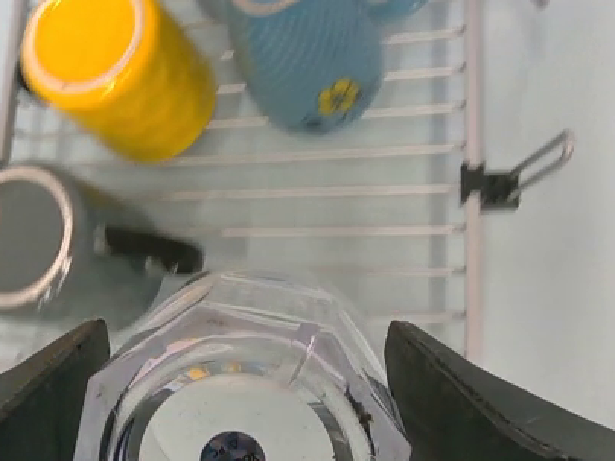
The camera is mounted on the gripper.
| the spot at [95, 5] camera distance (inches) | 12.2 |
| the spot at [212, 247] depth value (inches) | 15.9 |
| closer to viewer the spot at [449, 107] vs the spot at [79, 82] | spot at [79, 82] |
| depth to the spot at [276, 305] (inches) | 4.9 |
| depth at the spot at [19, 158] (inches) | 17.8 |
